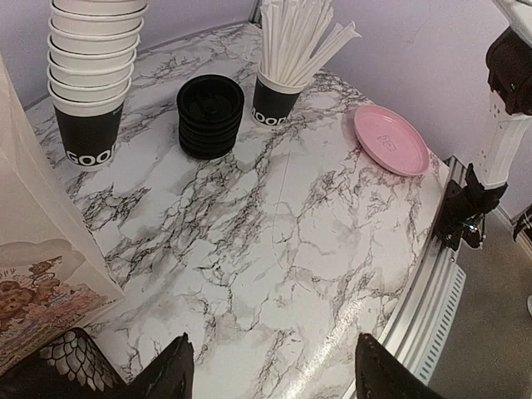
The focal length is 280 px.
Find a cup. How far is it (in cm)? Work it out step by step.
Location: (274, 99)
Edge pixels: (254, 94), (292, 106)
Apparent span = √((292 − 254)² + (106 − 94)²) = 40 px
Real span ≈ 6.6 cm
Distance from the camera = focal length × real span / apparent span = 280 × 6.6 / 40 = 46.2 cm
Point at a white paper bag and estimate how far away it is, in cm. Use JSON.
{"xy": [58, 286], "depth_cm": 17.3}
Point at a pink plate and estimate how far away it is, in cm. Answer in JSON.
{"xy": [391, 140], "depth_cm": 57.5}
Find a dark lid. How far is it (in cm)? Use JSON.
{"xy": [209, 99], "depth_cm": 36.2}
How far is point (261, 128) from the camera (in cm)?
48.7
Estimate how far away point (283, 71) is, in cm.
39.2
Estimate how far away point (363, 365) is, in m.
0.08
